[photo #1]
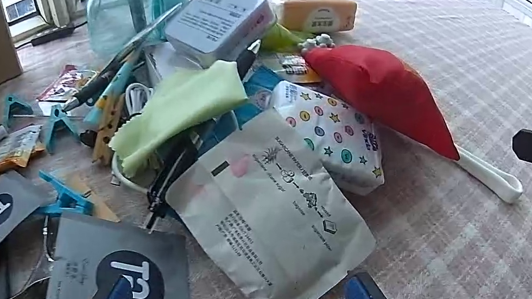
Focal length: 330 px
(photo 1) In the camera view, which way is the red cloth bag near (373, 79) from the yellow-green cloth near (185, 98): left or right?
Right.
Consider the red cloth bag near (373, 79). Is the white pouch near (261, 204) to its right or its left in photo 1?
Left.
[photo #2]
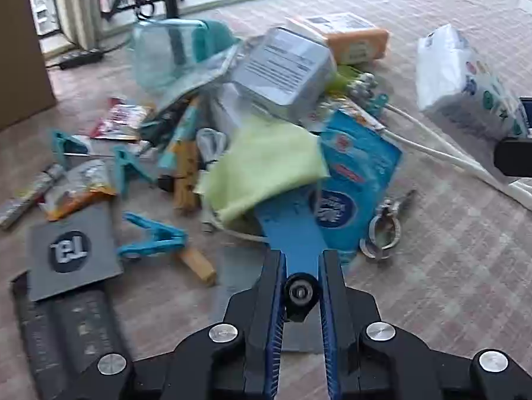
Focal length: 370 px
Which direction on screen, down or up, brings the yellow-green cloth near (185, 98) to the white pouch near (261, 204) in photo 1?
Down.
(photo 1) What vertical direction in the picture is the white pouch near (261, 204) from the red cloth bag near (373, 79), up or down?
Down.
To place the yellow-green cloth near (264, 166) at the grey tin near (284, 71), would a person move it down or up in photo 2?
Up.
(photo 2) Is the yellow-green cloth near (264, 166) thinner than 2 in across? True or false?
False.
